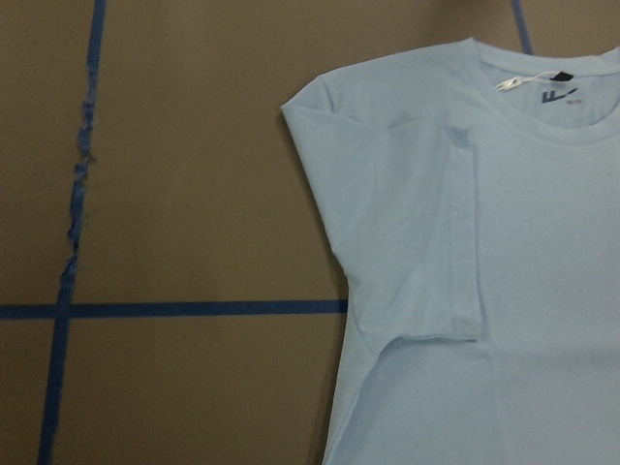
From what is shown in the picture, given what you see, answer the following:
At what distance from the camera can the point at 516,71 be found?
1.408 ft

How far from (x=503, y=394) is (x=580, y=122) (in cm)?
26.5

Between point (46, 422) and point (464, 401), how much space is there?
0.28 m

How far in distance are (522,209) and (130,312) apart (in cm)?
32.0

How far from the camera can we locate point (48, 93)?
0.36m

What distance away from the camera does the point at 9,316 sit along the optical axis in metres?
0.30

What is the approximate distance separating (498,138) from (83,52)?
0.36m

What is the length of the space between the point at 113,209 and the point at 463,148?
291 mm

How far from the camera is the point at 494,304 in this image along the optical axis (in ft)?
1.14

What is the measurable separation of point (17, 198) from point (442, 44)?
38.5cm

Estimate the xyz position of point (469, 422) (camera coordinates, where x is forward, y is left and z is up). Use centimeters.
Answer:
(32.0, -11.3, -13.3)

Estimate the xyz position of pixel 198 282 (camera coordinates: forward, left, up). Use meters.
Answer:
(0.325, 0.081, -0.034)

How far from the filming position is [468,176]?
1.260 feet

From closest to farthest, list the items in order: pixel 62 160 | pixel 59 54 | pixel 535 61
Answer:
1. pixel 62 160
2. pixel 59 54
3. pixel 535 61

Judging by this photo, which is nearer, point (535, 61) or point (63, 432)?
point (63, 432)

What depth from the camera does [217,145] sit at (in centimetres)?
36.2

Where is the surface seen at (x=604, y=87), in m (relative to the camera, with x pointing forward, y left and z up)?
(0.438, -0.287, 0.144)

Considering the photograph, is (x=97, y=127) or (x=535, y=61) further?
(x=535, y=61)

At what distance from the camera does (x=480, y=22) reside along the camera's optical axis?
0.44m

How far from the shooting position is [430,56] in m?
0.42

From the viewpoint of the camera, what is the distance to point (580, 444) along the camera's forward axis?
32.4 cm

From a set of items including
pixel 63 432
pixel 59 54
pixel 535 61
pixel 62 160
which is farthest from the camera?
pixel 535 61

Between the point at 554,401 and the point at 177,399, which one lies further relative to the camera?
the point at 554,401
